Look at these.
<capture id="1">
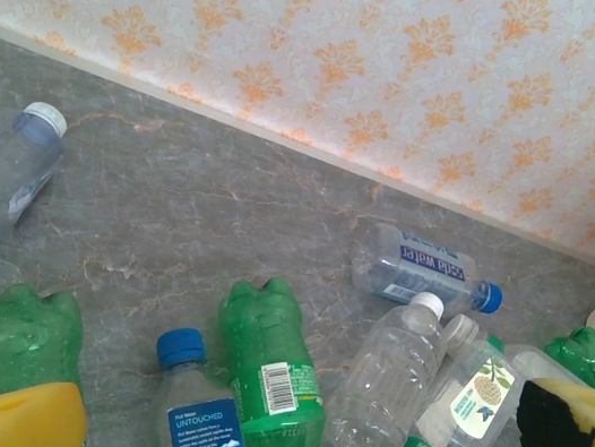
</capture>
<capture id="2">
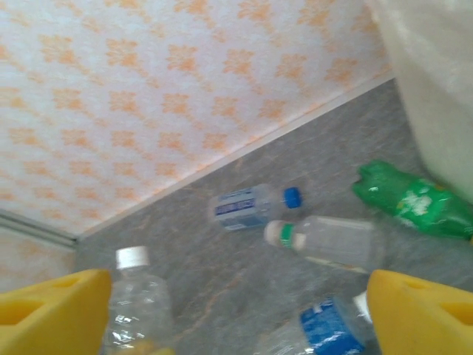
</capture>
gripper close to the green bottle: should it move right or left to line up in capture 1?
left

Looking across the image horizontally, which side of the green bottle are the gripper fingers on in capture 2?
left

